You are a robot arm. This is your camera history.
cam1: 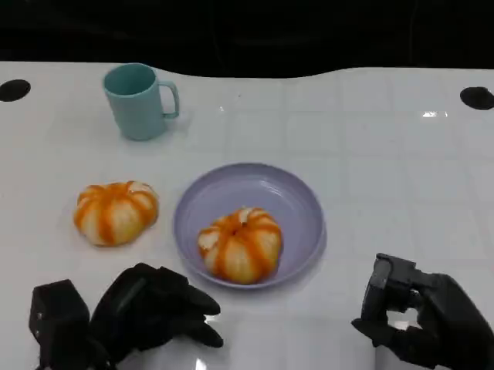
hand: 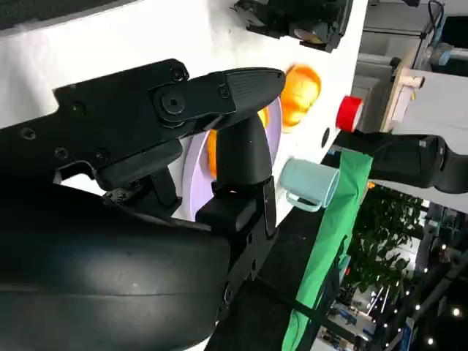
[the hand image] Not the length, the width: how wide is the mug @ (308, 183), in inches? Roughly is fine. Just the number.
5
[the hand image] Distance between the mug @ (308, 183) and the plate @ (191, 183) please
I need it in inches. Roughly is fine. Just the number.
13
